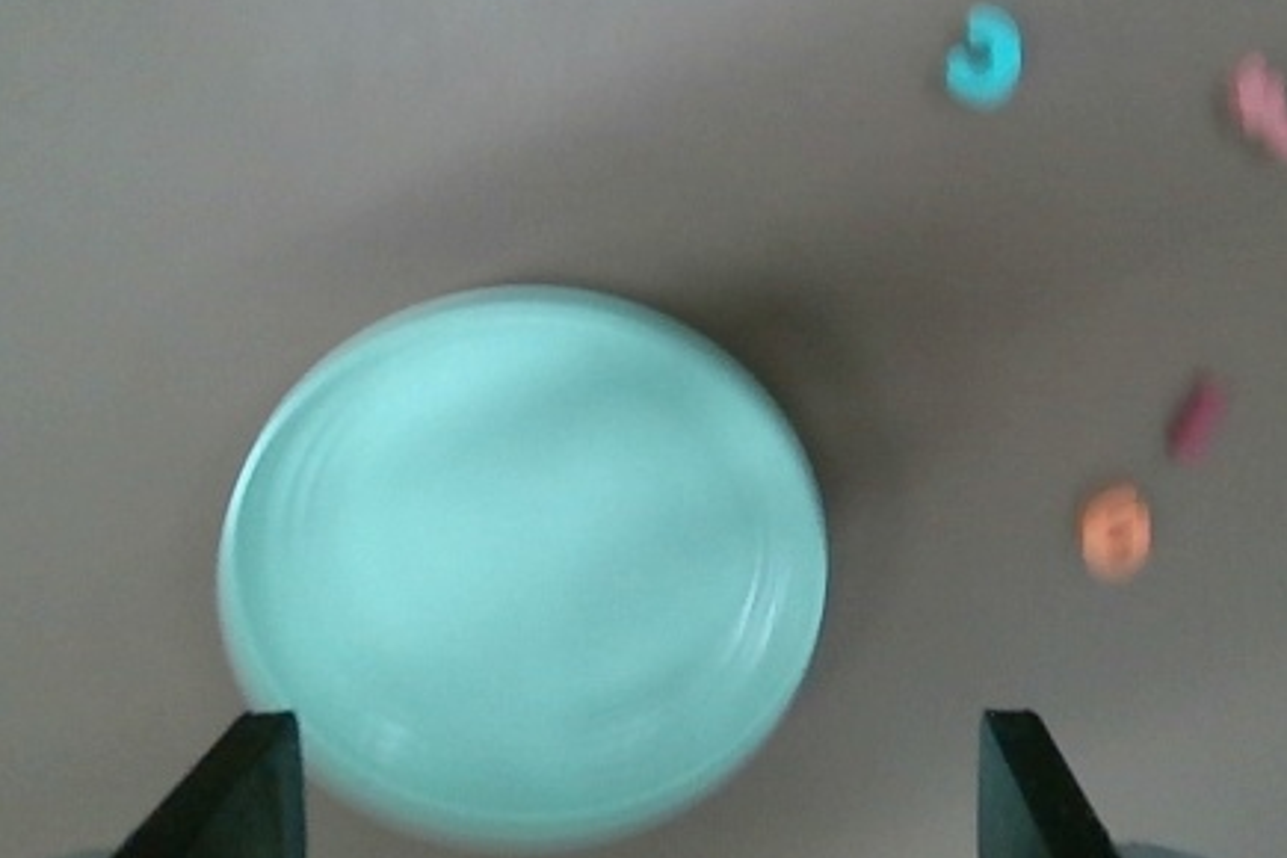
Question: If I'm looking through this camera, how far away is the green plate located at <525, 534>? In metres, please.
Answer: 0.393

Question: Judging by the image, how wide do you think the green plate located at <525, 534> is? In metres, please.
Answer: 0.196

